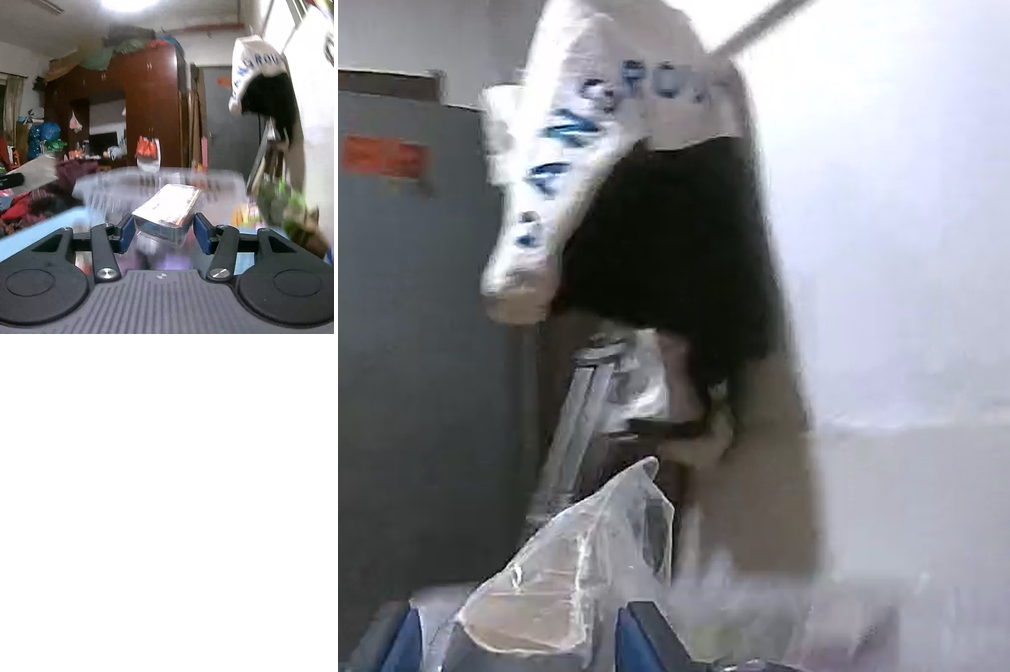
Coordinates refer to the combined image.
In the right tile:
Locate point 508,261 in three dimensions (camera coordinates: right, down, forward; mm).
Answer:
(-242, -111, 1333)

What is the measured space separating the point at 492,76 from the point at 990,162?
2.34 m

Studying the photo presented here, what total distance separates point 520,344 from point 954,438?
6.412 ft

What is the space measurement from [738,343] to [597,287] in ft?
0.86

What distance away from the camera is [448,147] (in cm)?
283.4

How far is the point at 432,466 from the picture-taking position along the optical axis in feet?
8.88

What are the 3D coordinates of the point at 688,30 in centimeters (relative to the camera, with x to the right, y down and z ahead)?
(4.1, -56.2, 161.8)

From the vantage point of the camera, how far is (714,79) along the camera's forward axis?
166.6cm

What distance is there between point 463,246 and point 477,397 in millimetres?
484

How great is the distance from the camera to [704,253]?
4.911 ft

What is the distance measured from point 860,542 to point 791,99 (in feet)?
2.39

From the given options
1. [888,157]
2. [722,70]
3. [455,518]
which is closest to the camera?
[888,157]

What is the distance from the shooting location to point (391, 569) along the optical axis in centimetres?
259.8

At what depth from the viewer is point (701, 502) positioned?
173.6 centimetres

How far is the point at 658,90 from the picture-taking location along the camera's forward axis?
1558 mm

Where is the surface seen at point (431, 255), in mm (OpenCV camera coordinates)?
(-753, -258, 2775)

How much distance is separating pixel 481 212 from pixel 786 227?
1.59 meters

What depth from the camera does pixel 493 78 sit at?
3.07 m

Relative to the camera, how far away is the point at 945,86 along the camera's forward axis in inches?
46.32

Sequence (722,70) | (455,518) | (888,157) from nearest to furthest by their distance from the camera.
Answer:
(888,157), (722,70), (455,518)

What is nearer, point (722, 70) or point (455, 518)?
point (722, 70)
